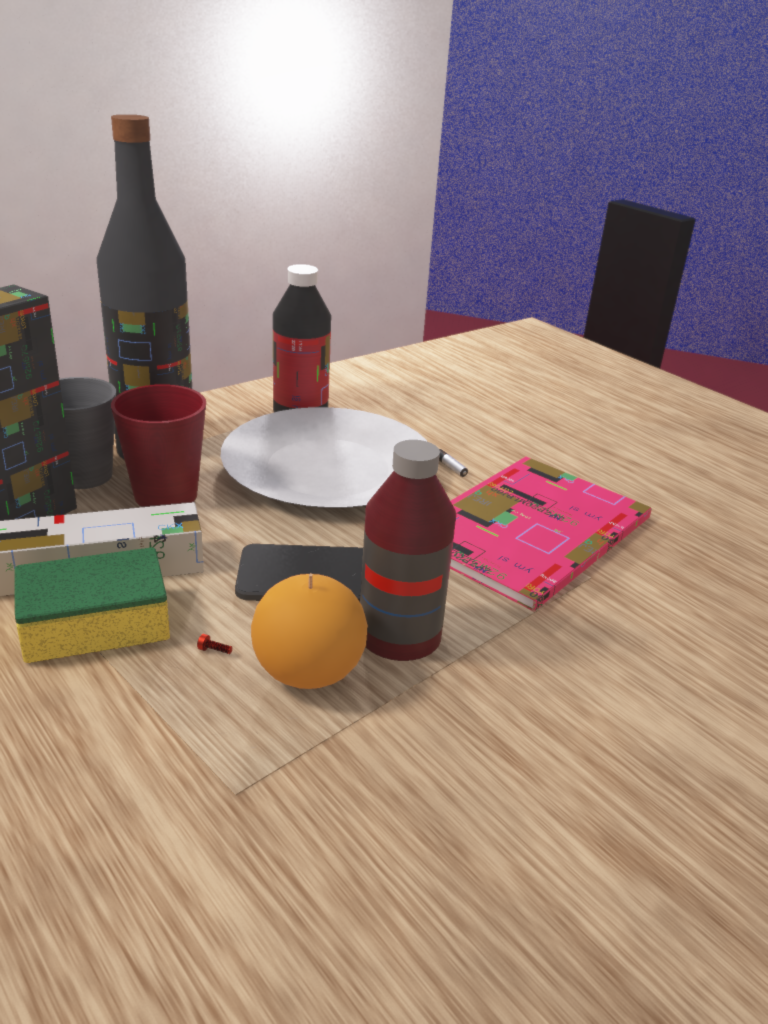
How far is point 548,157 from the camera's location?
357.0 centimetres

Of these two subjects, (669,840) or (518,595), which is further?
(518,595)

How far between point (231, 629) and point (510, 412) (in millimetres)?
483

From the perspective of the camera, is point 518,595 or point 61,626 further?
point 518,595

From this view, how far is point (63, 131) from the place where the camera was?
3.335 feet

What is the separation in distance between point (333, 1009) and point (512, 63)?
12.018ft

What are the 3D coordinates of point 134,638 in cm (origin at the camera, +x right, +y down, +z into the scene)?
(-17.3, 8.8, 61.4)

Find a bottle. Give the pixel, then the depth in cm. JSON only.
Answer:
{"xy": [301, 344], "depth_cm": 90.0}

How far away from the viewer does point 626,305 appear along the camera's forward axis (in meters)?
2.21

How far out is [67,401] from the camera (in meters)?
0.81

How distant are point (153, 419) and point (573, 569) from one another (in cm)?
38.9

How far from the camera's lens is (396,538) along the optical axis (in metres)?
0.57

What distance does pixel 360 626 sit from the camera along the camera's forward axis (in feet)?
1.88

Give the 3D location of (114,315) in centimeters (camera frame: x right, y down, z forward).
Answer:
(-23.5, -17.1, 77.1)

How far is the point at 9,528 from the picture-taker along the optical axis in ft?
2.18

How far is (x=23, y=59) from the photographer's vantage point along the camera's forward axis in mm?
959

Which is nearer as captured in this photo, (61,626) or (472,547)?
(61,626)

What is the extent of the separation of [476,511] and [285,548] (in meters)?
0.18
